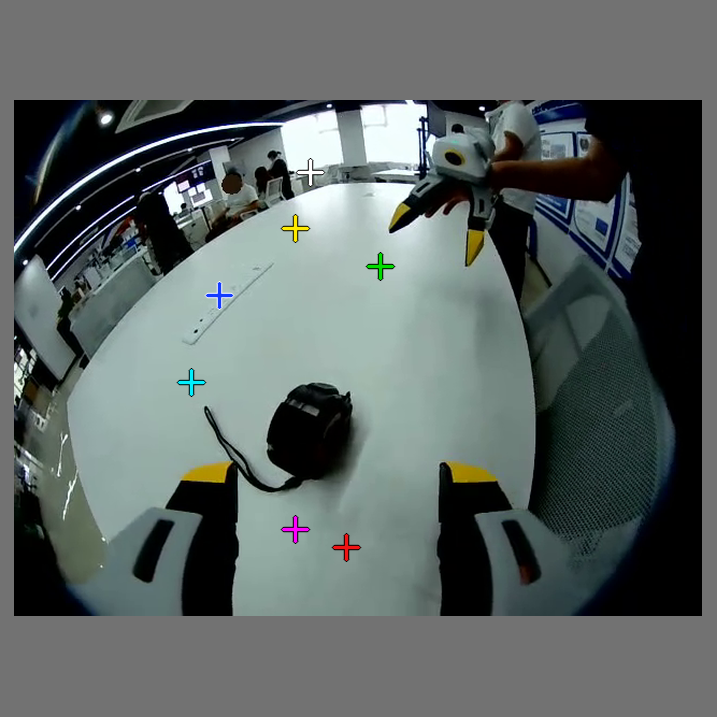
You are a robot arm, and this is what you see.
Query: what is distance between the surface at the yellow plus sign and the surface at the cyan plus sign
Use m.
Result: 0.657 m.
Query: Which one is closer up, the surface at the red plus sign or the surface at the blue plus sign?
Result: The surface at the red plus sign.
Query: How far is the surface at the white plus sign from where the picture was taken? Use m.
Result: 4.182 m.
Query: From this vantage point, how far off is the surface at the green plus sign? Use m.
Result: 0.459 m.
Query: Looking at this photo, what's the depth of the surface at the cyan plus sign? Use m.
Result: 0.310 m.
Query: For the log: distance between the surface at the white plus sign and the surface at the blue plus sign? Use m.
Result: 5.963 m.
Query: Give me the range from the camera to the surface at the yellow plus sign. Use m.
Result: 0.708 m.
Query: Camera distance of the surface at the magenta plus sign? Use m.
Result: 0.180 m.
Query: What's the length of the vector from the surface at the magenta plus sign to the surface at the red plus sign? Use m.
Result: 0.055 m.
